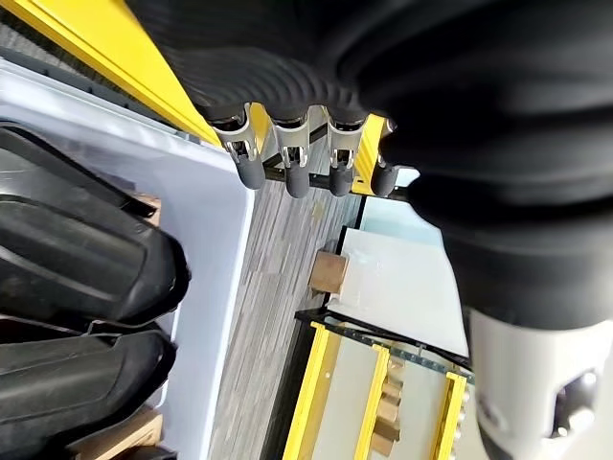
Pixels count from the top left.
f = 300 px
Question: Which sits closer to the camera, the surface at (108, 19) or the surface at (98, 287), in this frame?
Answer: surface at (98, 287)

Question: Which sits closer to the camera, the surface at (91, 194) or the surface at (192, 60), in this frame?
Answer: surface at (192, 60)

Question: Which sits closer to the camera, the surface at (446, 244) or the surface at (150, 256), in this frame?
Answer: surface at (446, 244)

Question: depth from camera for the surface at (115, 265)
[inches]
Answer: 12.9

